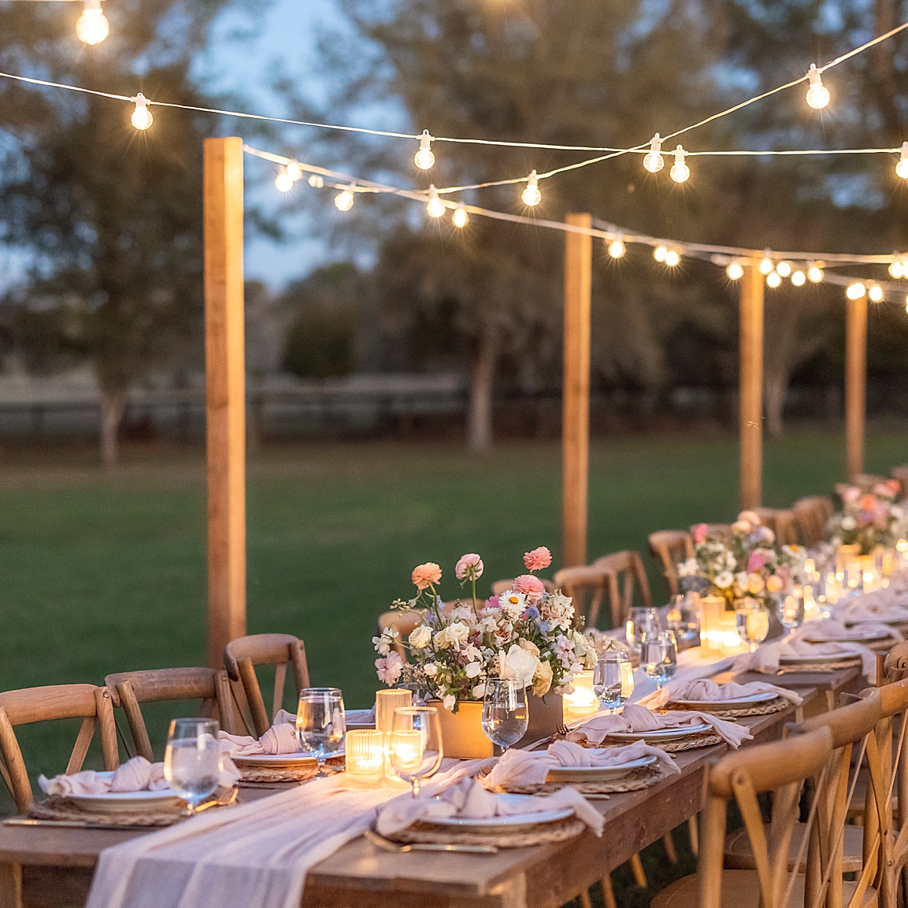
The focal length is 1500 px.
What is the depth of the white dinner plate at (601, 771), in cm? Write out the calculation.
Opposite edges: (546, 776), (656, 762)
Real size ≈ 23.6 cm
Size in the image = sqrt((656 - 546)^2 + (776 - 762)^2) = 111 px
Depth = focal length * real size / size in the image = 1500 * 23.6 / 111 = 318.9 cm
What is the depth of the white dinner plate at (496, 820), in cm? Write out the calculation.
Opposite edges: (418, 822), (573, 812)
Real size ≈ 29.0 cm
Size in the image = sqrt((573 - 418)^2 + (822 - 812)^2) = 155 px
Depth = focal length * real size / size in the image = 1500 * 29.0 / 155 = 280.6 cm
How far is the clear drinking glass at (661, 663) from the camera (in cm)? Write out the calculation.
Opposite edges: (658, 631), (660, 688)
Real size ≈ 16.5 cm
Size in the image = sqrt((660 - 658)^2 + (688 - 631)^2) = 57 px
Depth = focal length * real size / size in the image = 1500 * 16.5 / 57 = 434.2 cm
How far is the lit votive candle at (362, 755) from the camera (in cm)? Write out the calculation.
Opposite edges: (365, 729), (364, 789)
Real size ≈ 13.0 cm
Size in the image = sqrt((365 - 364)^2 + (789 - 729)^2) = 60 px
Depth = focal length * real size / size in the image = 1500 * 13.0 / 60 = 325.0 cm
